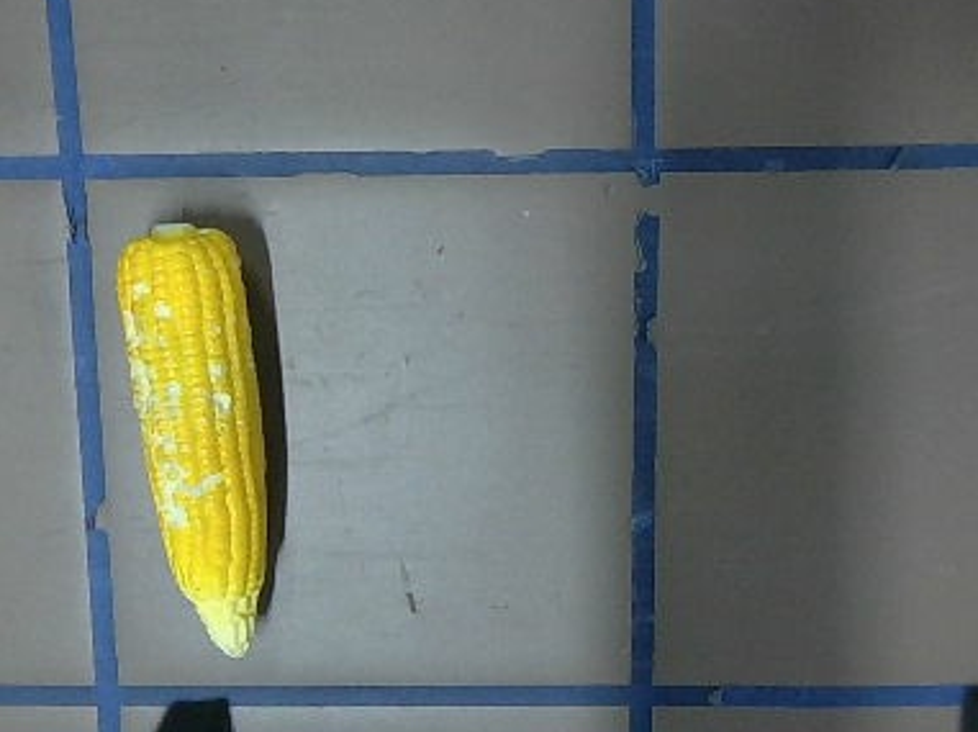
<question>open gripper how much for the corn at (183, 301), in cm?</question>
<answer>approximately 4.5 centimetres</answer>
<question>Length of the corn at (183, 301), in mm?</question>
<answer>approximately 184 millimetres</answer>
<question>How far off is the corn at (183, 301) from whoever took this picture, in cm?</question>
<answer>approximately 45.8 centimetres</answer>
